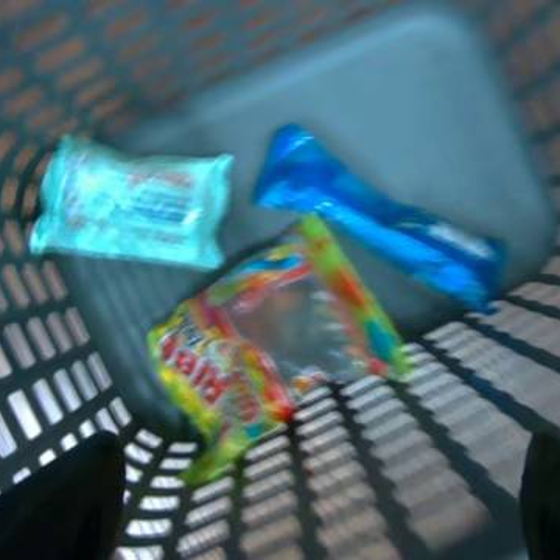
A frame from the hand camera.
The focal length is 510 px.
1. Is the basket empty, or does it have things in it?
It has things in it
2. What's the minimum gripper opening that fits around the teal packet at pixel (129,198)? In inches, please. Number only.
2.8
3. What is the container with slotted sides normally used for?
It is normally used for holding or carrying items.
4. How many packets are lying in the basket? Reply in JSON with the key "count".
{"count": 3}
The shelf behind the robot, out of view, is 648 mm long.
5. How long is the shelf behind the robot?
648 mm
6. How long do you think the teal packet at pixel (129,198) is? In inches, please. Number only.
4.9
